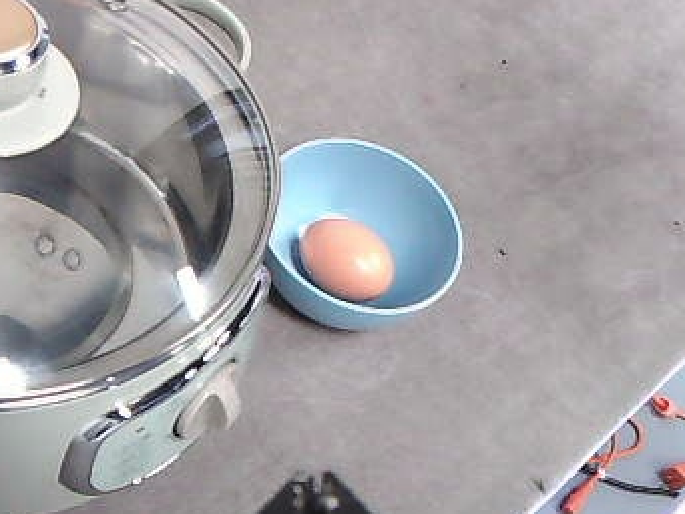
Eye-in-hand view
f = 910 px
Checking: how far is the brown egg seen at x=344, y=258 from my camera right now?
19.7 inches
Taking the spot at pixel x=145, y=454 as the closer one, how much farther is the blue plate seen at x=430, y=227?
6.3 inches
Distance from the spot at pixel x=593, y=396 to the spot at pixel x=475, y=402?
3.1 inches
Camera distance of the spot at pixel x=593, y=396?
21.6 inches
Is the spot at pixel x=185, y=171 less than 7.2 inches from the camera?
no
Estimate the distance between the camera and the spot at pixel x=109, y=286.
17.8 inches
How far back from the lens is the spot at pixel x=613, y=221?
25.3 inches
